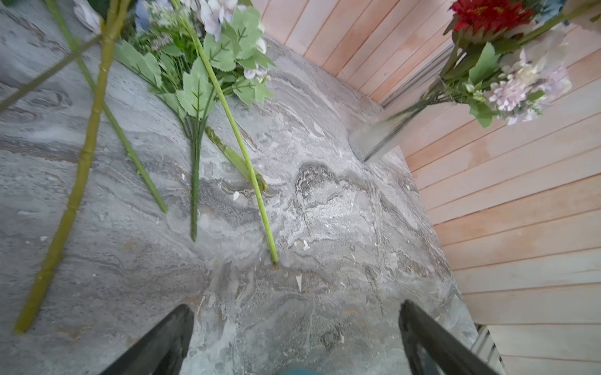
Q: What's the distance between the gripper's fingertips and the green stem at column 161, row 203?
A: Around 176 millimeters
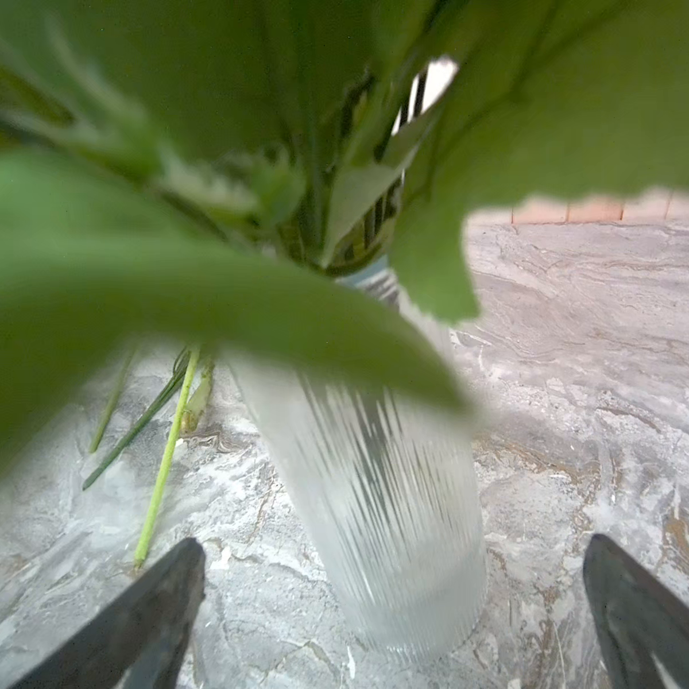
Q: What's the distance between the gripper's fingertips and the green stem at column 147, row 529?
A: Around 253 millimeters
